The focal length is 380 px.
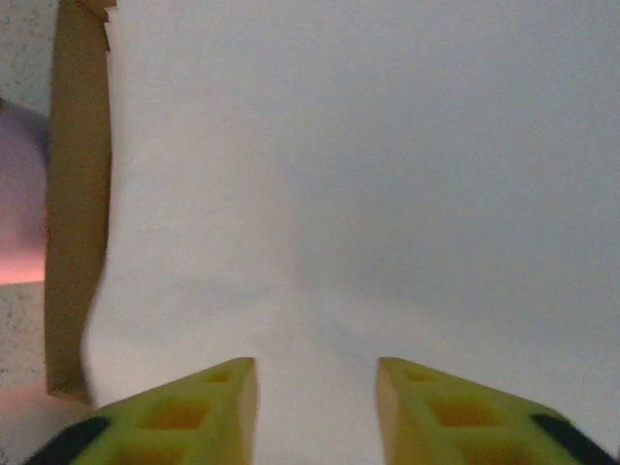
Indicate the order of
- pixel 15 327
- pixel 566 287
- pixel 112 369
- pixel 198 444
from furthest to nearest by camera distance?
pixel 15 327 → pixel 112 369 → pixel 566 287 → pixel 198 444

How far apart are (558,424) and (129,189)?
0.715 feet

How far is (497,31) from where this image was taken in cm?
17.1

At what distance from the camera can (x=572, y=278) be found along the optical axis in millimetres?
170

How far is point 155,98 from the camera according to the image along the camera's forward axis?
0.211 metres

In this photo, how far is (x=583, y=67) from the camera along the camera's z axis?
0.164 metres

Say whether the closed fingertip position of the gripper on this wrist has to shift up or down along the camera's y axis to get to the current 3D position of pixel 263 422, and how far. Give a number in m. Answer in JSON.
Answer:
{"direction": "down", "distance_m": 0.065}

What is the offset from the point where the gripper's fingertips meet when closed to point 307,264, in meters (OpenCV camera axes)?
(-0.003, -0.020, 0.099)

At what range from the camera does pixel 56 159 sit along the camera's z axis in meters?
0.194

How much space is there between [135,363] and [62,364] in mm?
36

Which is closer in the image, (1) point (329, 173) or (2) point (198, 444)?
(2) point (198, 444)

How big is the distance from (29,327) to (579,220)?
1.089ft

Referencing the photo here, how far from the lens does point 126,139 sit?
0.215 meters

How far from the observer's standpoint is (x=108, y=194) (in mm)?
222

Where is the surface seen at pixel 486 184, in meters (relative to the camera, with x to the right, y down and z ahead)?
(0.080, -0.024, 0.172)

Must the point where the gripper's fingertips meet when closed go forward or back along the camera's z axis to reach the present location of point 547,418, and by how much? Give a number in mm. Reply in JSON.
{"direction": "back", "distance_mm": 31}

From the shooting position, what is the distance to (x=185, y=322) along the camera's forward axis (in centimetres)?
20.5

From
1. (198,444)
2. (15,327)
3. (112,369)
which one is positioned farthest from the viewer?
(15,327)

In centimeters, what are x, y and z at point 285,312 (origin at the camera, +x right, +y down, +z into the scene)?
(-1.3, 3.9, 19.4)

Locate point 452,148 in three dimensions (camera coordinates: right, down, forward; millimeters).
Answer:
(65, -40, 174)

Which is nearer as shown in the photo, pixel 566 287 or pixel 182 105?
pixel 566 287

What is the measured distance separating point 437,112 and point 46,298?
0.696 feet

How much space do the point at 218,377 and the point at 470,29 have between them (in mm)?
183

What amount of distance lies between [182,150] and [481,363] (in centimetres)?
18.8

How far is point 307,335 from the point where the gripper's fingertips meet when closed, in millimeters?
99

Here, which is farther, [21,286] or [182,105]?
[21,286]

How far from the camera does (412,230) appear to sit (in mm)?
181
